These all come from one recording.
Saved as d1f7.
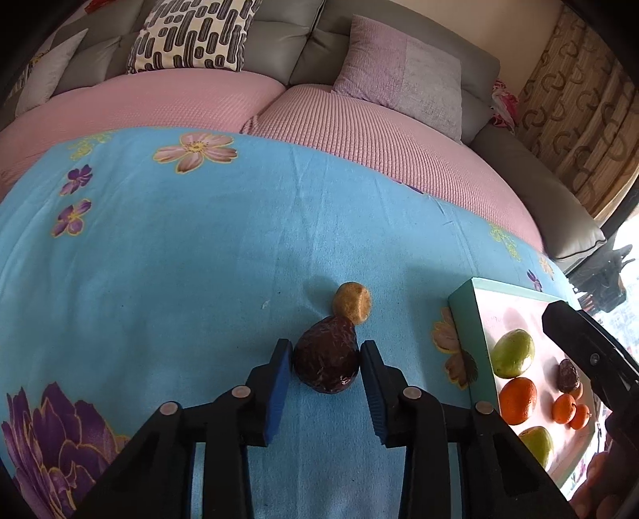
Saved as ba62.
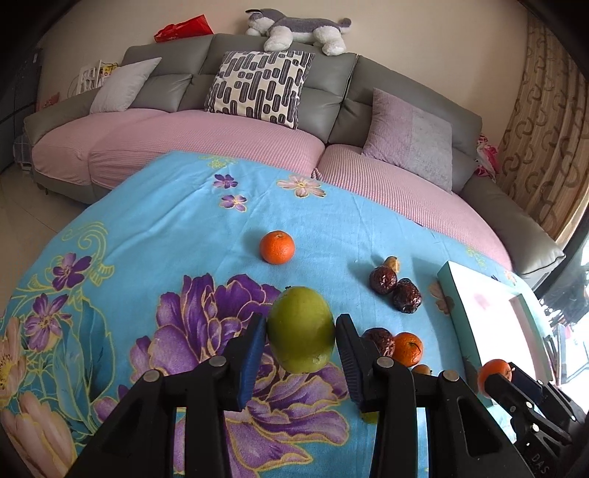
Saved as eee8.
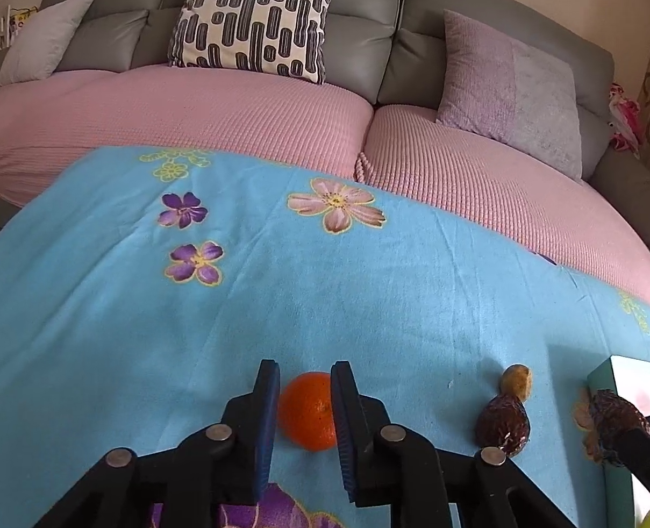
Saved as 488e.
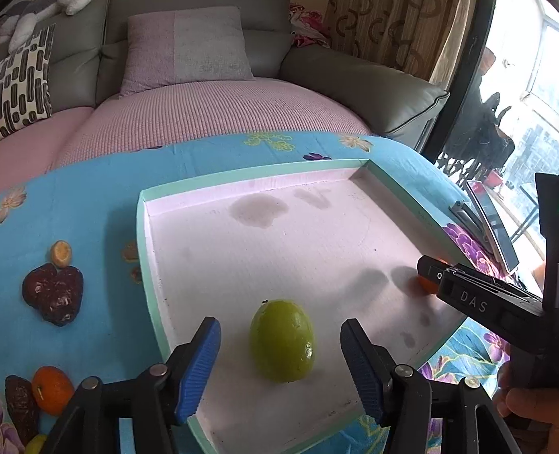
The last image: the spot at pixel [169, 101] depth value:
46.5cm
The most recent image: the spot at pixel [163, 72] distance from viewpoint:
54.4cm
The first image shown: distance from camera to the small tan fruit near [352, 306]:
14.0cm
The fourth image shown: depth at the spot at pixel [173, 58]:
53.9cm
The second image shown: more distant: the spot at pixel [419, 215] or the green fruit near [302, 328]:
the spot at pixel [419, 215]
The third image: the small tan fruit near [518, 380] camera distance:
18.0cm
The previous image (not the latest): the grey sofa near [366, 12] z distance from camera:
72.9cm
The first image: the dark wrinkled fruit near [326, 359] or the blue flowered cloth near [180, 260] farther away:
the blue flowered cloth
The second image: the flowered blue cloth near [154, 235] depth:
21.9cm
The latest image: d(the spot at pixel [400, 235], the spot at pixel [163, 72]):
70.9cm
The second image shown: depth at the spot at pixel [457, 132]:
80.0cm
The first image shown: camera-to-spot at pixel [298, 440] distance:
10.4cm
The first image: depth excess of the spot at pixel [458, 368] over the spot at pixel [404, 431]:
9.3cm
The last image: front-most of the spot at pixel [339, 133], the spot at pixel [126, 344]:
the spot at pixel [126, 344]
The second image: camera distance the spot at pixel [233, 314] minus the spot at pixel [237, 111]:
-50.8cm
